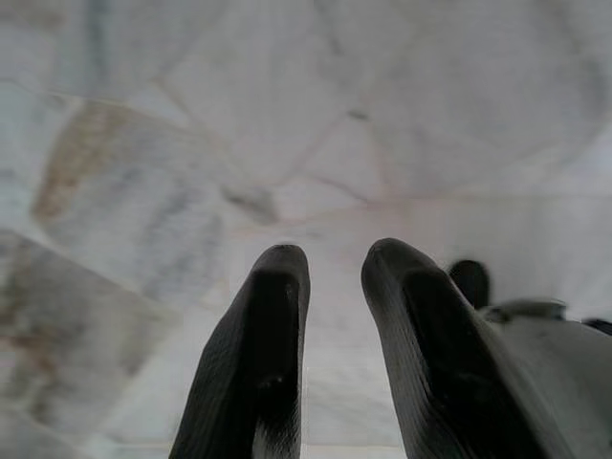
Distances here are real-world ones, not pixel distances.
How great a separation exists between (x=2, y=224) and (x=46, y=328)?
0.254 meters

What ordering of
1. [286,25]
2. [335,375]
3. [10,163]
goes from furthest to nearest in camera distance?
1. [10,163]
2. [286,25]
3. [335,375]

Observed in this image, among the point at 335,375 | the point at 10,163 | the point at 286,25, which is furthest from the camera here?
the point at 10,163

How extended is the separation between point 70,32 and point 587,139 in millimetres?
1041

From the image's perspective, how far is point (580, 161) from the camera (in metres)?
0.616

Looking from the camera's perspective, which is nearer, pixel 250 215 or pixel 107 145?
pixel 250 215

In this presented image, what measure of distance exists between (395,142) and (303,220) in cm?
20.8

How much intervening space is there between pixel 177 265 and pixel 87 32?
554 mm

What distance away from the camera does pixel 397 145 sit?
0.664 metres

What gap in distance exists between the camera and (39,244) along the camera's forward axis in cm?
85.2

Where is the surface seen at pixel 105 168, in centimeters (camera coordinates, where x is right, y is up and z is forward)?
(-43.2, 12.9, 82.3)

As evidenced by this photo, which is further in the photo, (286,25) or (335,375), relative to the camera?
(286,25)

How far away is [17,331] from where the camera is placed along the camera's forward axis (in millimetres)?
862

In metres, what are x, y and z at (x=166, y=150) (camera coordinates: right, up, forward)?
(-0.292, 0.162, 0.797)

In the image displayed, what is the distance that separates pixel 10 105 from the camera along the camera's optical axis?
86.7 cm

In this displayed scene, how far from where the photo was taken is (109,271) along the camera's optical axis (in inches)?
32.39

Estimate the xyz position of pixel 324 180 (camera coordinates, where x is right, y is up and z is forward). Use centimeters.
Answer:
(2.7, 8.6, 68.5)

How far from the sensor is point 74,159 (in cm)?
83.7

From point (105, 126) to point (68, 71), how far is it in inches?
6.28

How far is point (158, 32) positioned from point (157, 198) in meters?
0.355

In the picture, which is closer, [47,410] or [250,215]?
[250,215]

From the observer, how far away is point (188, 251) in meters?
0.773

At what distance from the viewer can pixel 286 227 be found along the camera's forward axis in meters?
0.696
